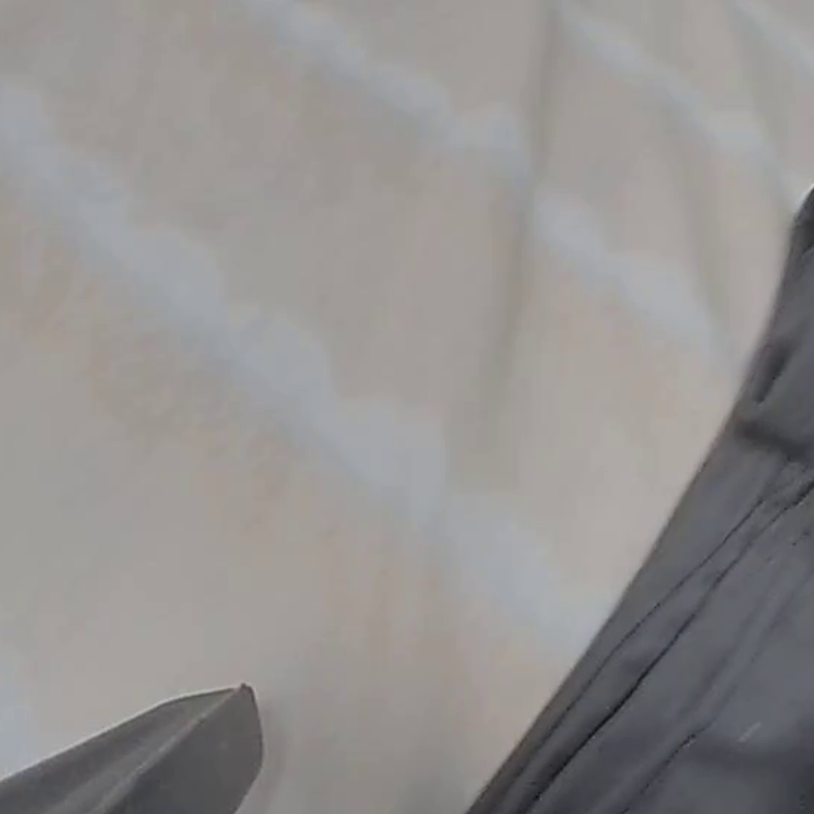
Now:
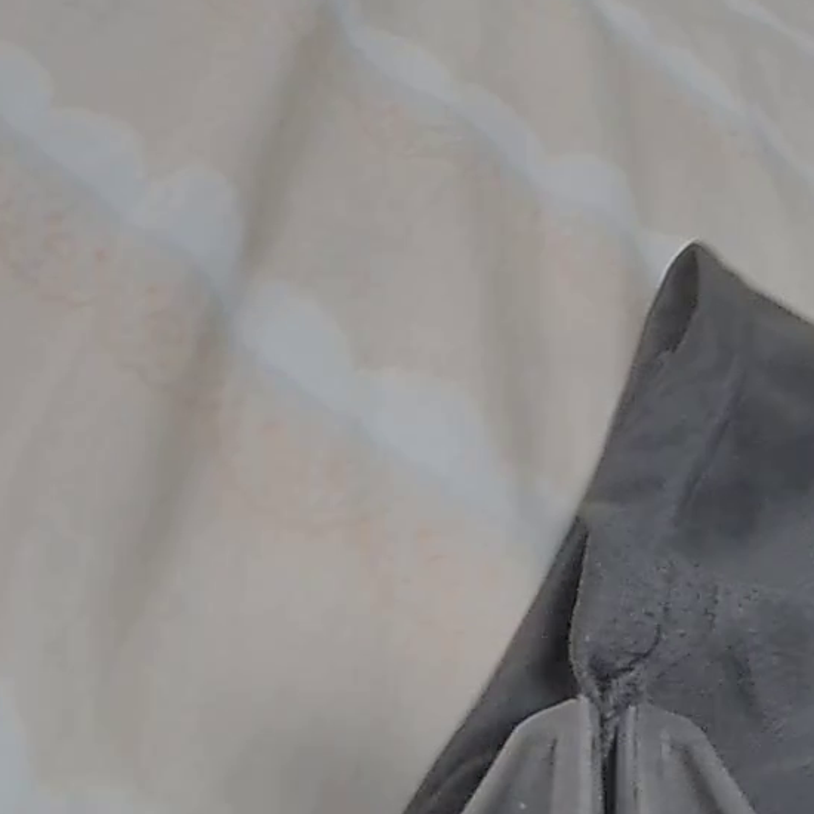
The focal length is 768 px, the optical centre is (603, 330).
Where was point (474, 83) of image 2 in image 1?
[655, 57]
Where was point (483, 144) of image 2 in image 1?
[668, 102]
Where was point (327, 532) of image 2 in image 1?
[608, 347]
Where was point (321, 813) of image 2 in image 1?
[622, 514]
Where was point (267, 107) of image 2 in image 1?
[523, 68]
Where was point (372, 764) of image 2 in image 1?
[649, 487]
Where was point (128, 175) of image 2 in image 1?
[440, 110]
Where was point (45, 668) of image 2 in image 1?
[447, 417]
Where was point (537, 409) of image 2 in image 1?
[727, 283]
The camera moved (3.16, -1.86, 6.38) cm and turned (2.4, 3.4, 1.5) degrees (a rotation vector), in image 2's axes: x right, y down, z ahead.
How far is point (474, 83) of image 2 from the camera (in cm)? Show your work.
Match in image 1: (655, 57)
Lens distortion: too large to triangulate
Estimated depth ≈ 18.0 cm
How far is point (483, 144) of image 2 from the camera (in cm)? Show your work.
Match in image 1: (668, 102)
Lens distortion: small
Corrected for the turn = (668, 102) rotated by (-2.4, -3.4, -1.5) degrees = (616, 136)
Disparity in x = 616 - 483 = 133 px
Pixels from centre = 616 - 603 = 13 px
Depth = (focal length * move right - pixels from centre * move ahead) / disparity = (768 * 3.16 - 13 * 6.38) / 133 = (2426.88 - 82.94) / 133 = 2343.94 / 133 = 17.6 cm
